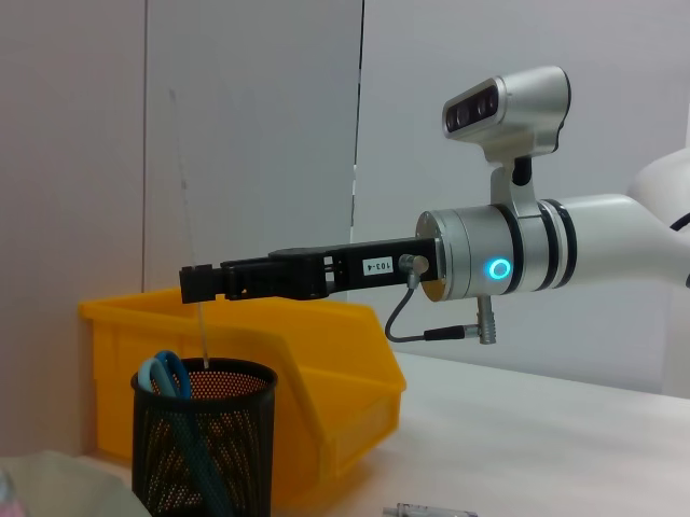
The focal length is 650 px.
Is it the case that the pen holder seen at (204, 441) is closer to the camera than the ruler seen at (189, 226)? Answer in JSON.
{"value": true}
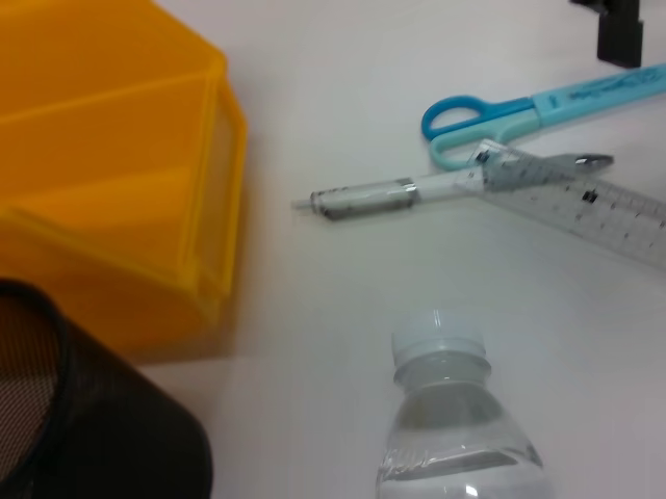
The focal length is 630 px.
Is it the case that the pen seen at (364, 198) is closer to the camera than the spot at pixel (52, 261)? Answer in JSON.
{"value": false}
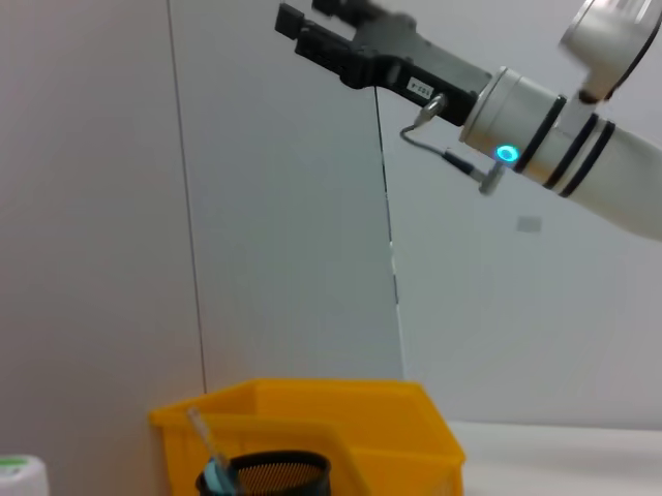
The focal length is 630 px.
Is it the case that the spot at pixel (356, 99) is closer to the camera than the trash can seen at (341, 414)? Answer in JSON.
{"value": false}
